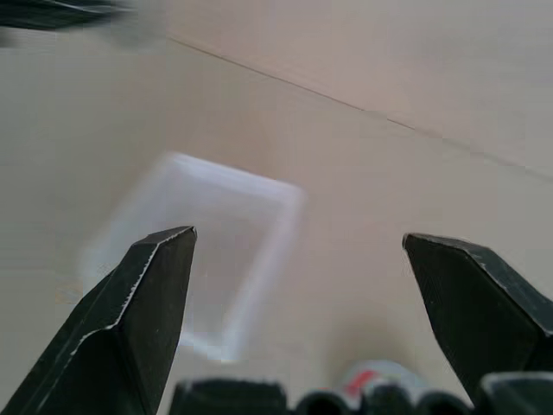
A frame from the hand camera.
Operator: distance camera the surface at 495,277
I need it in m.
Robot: approx. 0.067 meters
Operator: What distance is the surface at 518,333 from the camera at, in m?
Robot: approx. 0.062 meters
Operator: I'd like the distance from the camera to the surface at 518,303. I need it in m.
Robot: approx. 0.062 meters
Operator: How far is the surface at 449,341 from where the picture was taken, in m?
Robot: approx. 0.082 meters
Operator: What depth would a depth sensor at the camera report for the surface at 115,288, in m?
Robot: approx. 0.064 meters
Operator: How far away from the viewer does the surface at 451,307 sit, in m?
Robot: approx. 0.080 meters
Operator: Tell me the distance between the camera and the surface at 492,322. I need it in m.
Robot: approx. 0.067 meters
